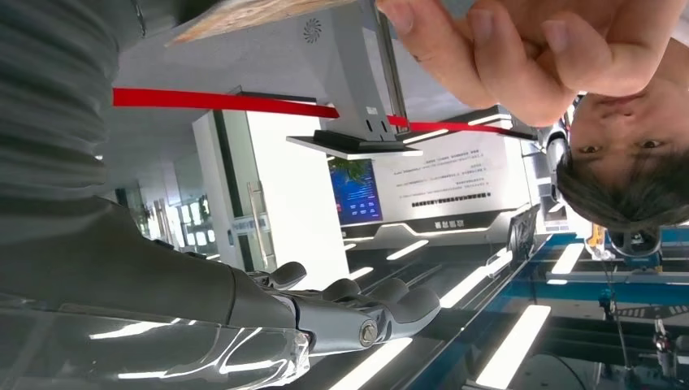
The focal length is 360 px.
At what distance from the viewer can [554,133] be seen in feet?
5.062

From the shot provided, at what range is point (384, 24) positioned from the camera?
190.0cm

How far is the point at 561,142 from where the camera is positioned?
5.050 ft

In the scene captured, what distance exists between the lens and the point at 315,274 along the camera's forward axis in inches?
144.72
